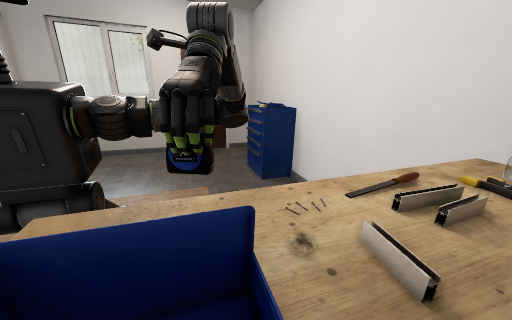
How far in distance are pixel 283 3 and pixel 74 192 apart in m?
3.286

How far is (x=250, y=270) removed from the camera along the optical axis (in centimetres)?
25.2

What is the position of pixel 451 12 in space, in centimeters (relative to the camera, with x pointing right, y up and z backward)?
(108.3, 81.7, -115.7)

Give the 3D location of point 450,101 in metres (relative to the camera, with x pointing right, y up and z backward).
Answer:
(1.113, 0.335, -1.194)

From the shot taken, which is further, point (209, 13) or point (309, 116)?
point (309, 116)

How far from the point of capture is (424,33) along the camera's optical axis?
1289 mm

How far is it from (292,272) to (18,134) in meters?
0.640

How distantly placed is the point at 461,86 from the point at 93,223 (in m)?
1.702

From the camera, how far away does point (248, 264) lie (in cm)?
26.1

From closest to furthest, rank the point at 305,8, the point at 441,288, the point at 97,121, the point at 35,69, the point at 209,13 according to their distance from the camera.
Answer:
the point at 441,288 < the point at 209,13 < the point at 97,121 < the point at 305,8 < the point at 35,69

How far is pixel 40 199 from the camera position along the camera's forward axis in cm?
58.0

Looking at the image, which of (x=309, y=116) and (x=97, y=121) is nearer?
(x=97, y=121)

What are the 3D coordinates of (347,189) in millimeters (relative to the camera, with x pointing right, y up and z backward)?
(253, -82, -577)

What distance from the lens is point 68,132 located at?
49.4cm

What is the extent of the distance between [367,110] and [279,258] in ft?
5.724

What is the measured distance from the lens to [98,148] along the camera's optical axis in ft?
2.148

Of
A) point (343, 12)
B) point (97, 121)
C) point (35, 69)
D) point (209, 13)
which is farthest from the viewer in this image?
point (35, 69)

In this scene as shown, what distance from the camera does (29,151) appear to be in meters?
0.484

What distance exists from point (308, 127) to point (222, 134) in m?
2.292

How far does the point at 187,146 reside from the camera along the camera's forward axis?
30.1cm

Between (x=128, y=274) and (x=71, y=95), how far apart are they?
1.698ft

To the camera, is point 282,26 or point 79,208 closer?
point 79,208

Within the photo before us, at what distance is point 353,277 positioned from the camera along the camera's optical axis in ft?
0.983
